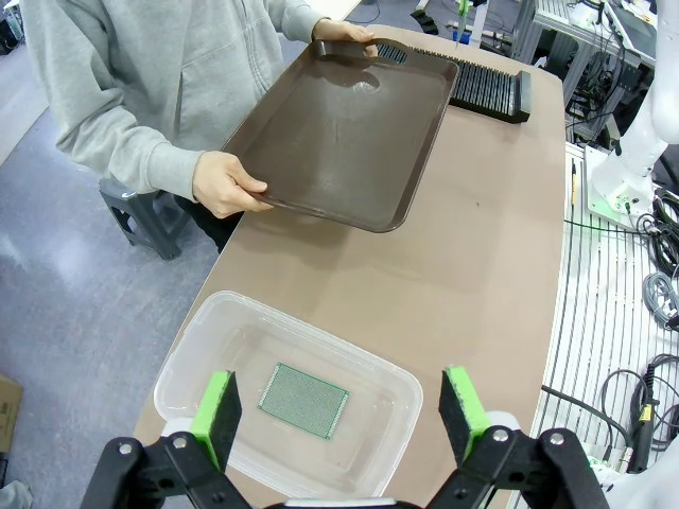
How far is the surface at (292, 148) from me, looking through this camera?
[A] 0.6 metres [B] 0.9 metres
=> A
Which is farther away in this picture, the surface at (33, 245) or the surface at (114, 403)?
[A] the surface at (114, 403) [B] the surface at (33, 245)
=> B
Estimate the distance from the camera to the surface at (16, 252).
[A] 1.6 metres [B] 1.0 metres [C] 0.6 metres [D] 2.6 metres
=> A
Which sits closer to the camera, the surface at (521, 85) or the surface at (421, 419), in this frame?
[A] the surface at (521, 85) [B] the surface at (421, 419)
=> B
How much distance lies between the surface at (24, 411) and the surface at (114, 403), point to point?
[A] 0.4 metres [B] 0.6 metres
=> B
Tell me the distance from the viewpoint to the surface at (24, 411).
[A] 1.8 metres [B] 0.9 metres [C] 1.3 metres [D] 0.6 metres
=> C
